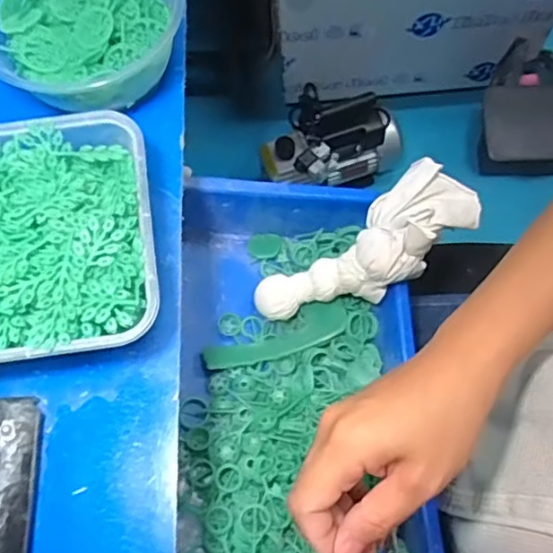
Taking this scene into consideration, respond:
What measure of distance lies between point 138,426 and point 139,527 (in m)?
0.06

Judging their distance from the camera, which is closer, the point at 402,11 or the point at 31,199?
the point at 31,199

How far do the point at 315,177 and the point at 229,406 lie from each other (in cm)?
66.4

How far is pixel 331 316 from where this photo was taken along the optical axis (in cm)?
52.2

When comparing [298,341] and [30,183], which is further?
[298,341]

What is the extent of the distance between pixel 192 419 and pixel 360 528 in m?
0.23

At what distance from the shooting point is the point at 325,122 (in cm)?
108.2

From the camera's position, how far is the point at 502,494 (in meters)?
0.36

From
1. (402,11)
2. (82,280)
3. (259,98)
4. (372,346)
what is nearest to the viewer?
(82,280)

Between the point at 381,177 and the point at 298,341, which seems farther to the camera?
the point at 381,177

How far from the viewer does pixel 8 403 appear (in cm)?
35.4

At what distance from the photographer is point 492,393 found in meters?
0.29

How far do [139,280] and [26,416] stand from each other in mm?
101

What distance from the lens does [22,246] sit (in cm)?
34.5

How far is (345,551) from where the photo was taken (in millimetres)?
288

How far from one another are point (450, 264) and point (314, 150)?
0.51m

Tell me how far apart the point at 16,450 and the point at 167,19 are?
29.0 centimetres

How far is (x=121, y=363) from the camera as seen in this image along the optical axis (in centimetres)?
37.3

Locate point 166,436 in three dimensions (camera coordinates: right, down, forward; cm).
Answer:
(-6.4, 9.4, 35.6)

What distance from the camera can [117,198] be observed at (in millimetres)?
357

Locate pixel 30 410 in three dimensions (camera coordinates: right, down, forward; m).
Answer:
(-0.140, 0.077, 0.352)

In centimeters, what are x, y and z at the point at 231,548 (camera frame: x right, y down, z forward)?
(-3.3, 20.3, 44.4)

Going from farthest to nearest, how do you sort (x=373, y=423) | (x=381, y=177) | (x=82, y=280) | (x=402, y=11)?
(x=381, y=177) → (x=402, y=11) → (x=82, y=280) → (x=373, y=423)
